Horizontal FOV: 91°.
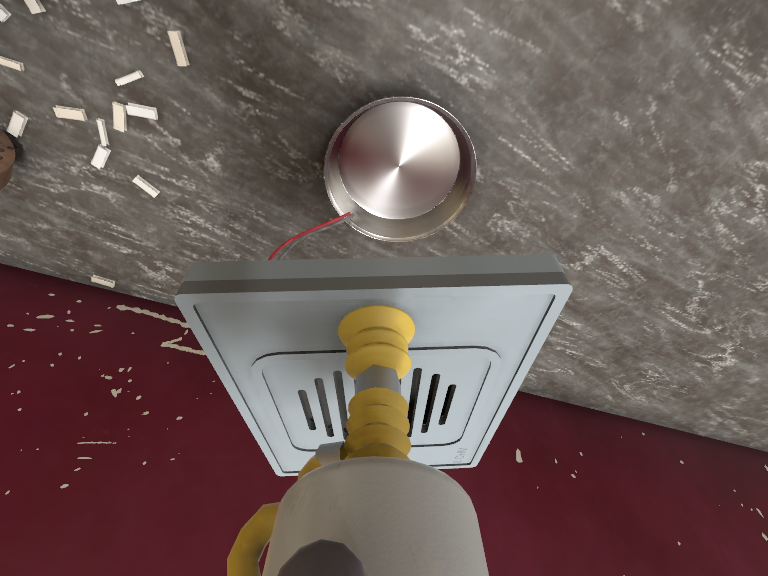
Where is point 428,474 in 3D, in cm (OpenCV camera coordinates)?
(0.8, 3.3, 6.6)

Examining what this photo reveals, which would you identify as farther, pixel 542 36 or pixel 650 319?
pixel 650 319

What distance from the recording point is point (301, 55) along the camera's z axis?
1.110ft

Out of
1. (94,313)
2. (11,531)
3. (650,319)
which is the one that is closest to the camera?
(11,531)

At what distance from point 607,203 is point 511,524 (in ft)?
1.40

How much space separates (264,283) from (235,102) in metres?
0.33

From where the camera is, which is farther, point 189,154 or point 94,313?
point 94,313

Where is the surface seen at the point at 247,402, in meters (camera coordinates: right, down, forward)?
(-0.056, 0.047, 0.155)

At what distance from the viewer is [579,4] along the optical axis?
0.31 m

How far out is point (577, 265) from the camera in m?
0.49

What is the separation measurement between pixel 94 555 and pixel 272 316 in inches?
15.31

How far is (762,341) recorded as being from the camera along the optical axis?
1.942 ft

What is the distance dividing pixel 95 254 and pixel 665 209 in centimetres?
70.5

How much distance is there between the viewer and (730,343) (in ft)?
1.95

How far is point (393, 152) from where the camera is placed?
1.260ft

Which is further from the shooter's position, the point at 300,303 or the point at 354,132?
the point at 354,132

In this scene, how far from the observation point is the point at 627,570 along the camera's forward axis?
0.51 meters

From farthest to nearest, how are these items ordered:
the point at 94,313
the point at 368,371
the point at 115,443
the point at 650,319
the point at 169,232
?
1. the point at 650,319
2. the point at 94,313
3. the point at 169,232
4. the point at 115,443
5. the point at 368,371

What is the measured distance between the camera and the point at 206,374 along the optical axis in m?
0.49

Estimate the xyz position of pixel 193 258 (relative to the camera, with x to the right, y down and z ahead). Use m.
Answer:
(-0.248, -0.038, 0.490)

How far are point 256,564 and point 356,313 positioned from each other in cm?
6.4

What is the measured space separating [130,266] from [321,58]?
0.37m

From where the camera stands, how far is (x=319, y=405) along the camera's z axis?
160 mm
